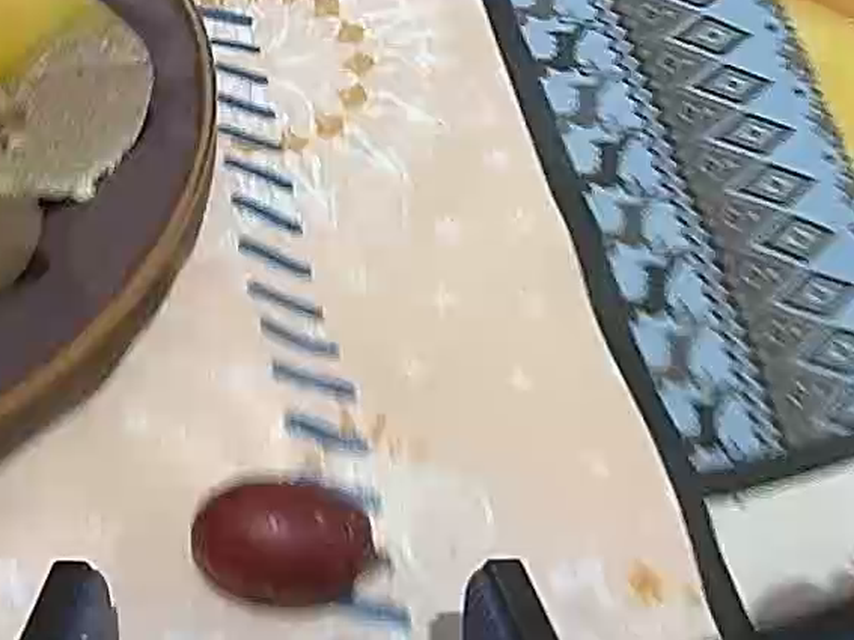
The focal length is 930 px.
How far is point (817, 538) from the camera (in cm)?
16.2
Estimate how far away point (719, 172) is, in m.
0.198
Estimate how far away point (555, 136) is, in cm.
19.8
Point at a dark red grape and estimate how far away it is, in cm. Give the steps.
Pixel: (285, 539)
Edges: (190, 543), (375, 543)
Span in the image = 375 − 190 = 185 px
Physical span ≈ 2.8 cm
Depth = focal length × physical span / span in the image = 930 × 2.8 / 185 = 14.1 cm
